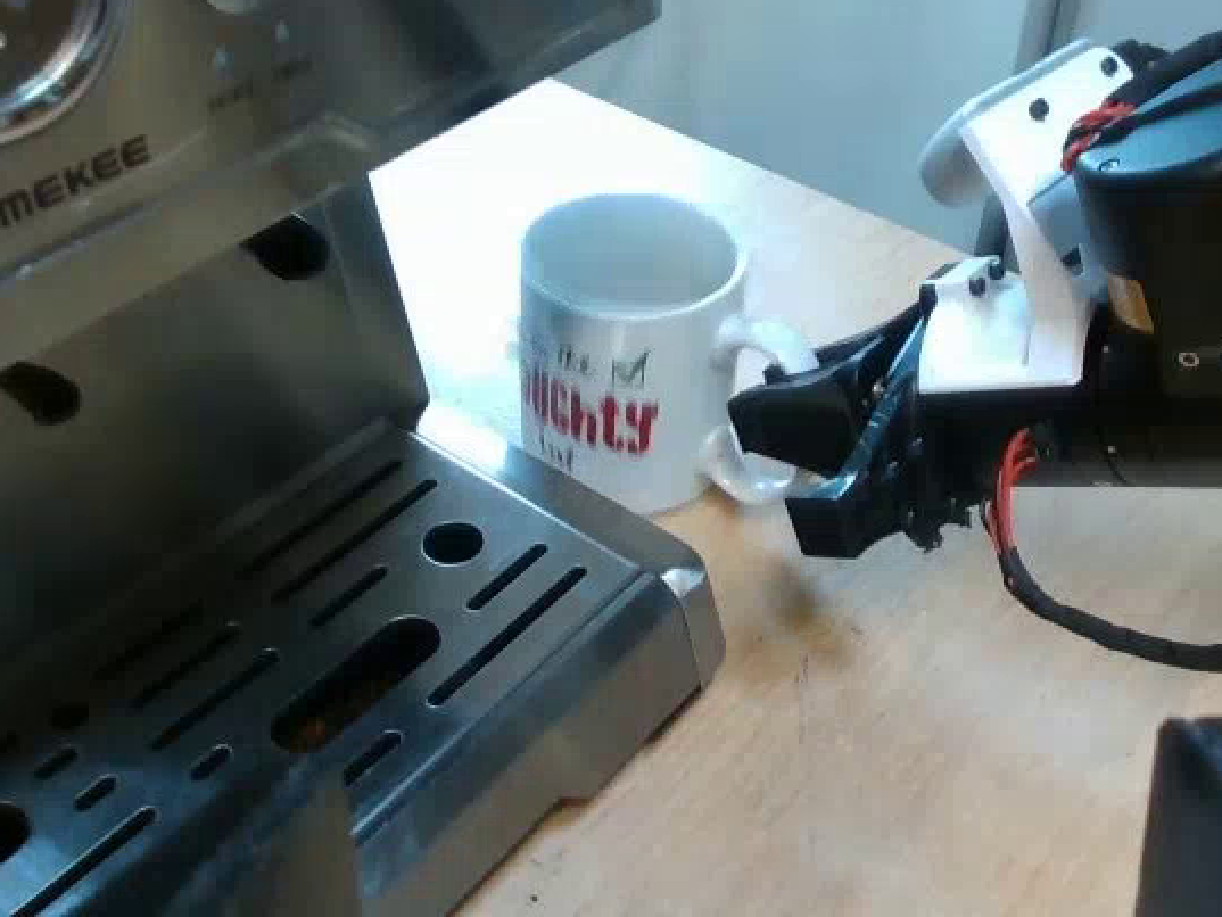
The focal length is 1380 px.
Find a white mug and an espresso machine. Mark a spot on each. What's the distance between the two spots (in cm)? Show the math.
White mug: pixel (622, 351), depth ≈ 45.9 cm
Espresso machine: pixel (167, 226), depth ≈ 22.9 cm
Offset across the image ≈ 6.1 cm
Depth offset = 45.9 - 22.9 = 23.0 cm
Distance = sqrt(offset across the image^2 + depth offset^2) = sqrt(6.1^2 + 23.0^2) = 23.8 cm
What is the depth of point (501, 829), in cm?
38.4
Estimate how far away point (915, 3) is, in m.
1.366
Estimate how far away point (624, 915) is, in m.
0.402
